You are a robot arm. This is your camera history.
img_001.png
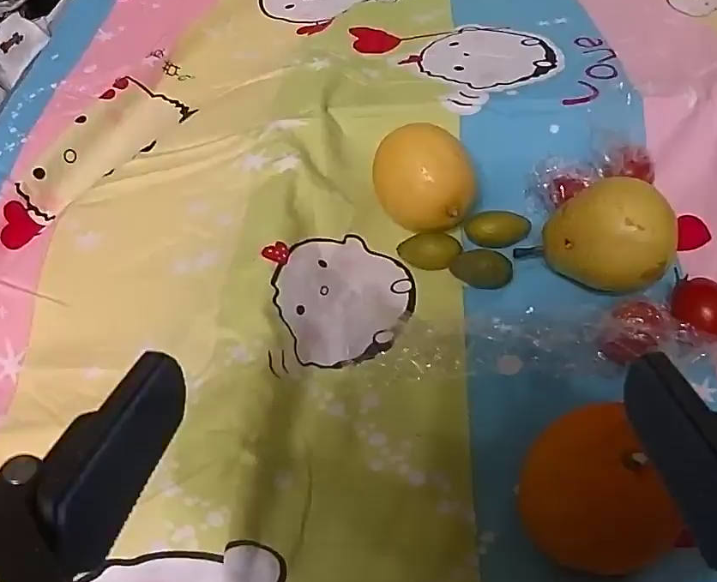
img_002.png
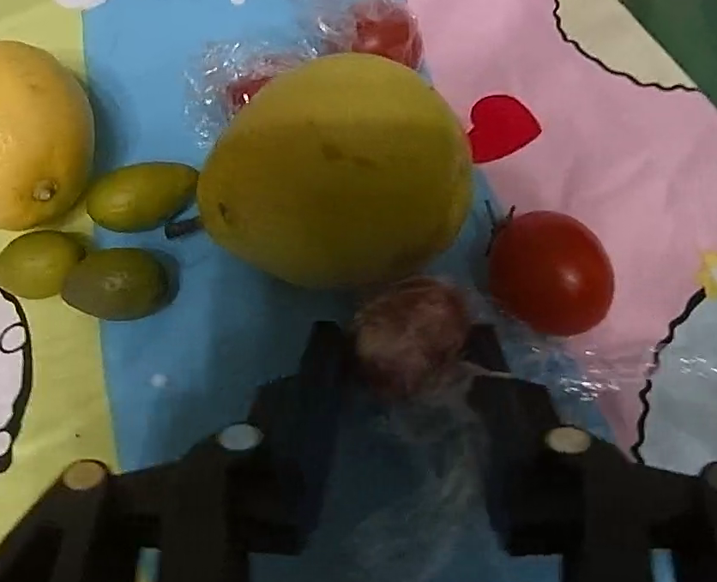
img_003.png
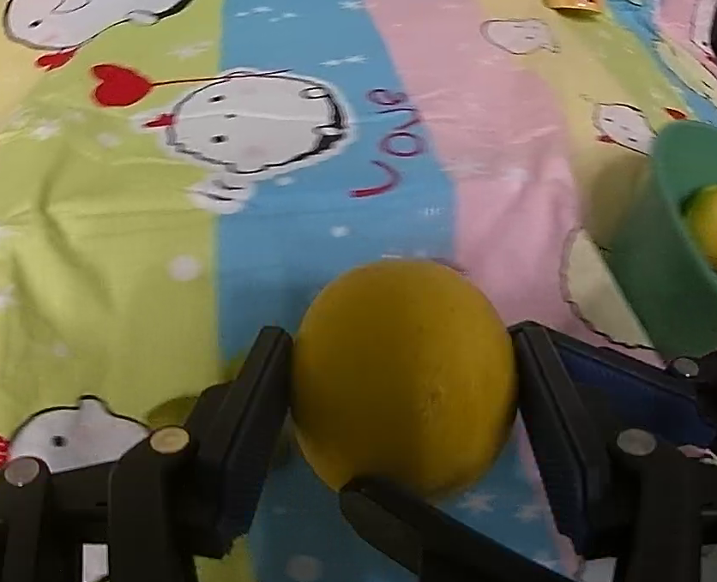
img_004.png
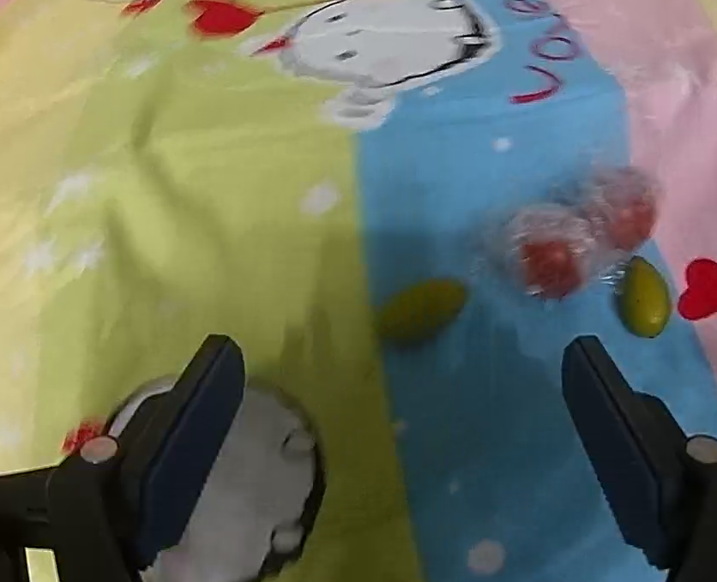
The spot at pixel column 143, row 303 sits 16.3 cm from the camera.
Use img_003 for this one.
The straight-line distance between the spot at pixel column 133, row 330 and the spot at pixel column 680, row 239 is 24.2 cm.
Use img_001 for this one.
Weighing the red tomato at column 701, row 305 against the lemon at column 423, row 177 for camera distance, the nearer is the red tomato.
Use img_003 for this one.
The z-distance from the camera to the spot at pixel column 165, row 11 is 33.9 cm.
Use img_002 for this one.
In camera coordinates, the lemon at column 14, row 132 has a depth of 11.3 cm.
